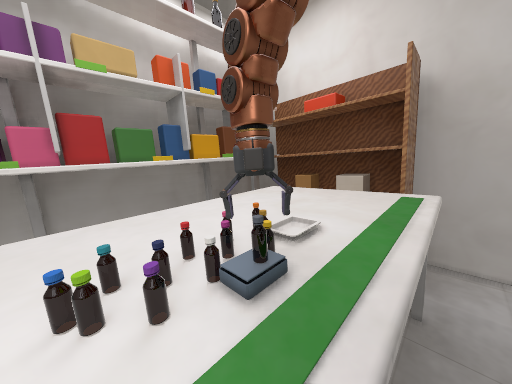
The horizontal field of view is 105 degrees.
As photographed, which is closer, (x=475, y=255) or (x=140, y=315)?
(x=140, y=315)

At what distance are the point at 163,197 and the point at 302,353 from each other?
1.72 meters

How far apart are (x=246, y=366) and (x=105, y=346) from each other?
206mm

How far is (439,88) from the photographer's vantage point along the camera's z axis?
4.582 feet

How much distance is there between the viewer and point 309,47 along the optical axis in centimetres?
200.4

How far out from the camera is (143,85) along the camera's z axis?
1.24 metres

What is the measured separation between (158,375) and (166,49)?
2.10m

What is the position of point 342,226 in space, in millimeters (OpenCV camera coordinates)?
(295, 118, 671)

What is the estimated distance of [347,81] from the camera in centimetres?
180.7

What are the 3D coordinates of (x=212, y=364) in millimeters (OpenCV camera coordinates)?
(-54, 212, 242)

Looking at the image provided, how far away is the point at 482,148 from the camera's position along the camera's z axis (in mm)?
1301

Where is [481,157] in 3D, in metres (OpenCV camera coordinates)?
(1.502, -0.230, 1.310)

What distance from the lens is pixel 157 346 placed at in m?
0.27

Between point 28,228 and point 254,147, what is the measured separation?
64.34 inches

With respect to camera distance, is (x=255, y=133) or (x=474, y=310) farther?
(x=474, y=310)

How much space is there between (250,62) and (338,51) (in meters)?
2.04

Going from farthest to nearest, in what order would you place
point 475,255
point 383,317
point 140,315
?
point 475,255 → point 140,315 → point 383,317

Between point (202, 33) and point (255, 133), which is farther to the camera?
point (202, 33)

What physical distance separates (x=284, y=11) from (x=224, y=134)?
156.4cm

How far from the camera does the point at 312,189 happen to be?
1.45 metres

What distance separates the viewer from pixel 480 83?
4.143ft

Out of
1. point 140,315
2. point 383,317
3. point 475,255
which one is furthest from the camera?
point 475,255

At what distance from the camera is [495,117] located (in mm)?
1243
